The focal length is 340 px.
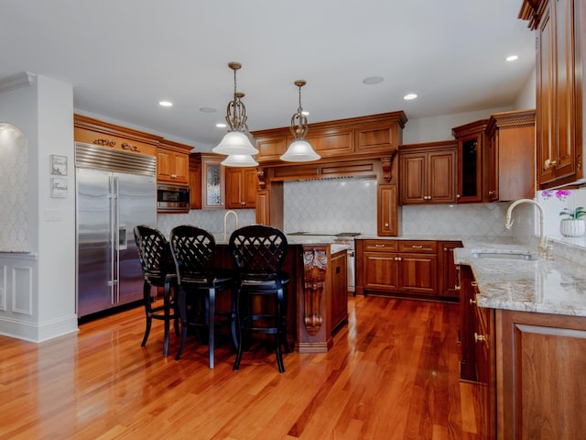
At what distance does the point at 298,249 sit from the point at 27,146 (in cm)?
293

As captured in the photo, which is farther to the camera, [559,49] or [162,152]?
[162,152]

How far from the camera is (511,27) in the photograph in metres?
2.64

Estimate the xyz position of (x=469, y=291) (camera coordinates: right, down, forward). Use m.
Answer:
(1.16, 0.47, 2.25)

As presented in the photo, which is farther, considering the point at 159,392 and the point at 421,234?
the point at 421,234

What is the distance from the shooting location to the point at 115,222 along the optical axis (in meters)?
4.15

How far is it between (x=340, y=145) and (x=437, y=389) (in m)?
3.57

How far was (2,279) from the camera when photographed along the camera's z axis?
11.8 feet

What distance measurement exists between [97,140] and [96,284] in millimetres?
1699

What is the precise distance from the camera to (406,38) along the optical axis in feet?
9.20

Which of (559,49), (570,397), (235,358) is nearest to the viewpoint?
(570,397)

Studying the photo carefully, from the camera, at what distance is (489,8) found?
2.41 metres

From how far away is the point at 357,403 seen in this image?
2133mm

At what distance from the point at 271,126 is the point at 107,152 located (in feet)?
7.77

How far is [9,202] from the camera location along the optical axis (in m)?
3.55

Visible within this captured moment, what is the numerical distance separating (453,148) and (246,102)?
2.86 m

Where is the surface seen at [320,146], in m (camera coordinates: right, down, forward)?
(0.41, -1.12, 5.20)

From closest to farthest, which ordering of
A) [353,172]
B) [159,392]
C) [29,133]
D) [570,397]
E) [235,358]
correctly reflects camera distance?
[570,397]
[159,392]
[235,358]
[29,133]
[353,172]

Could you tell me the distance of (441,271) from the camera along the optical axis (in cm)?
450

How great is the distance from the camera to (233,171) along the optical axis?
633cm

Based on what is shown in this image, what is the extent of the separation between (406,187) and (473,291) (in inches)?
122

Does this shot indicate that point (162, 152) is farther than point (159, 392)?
Yes

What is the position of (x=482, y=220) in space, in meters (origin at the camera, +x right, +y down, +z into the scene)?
(2.68, 0.01, 4.81)
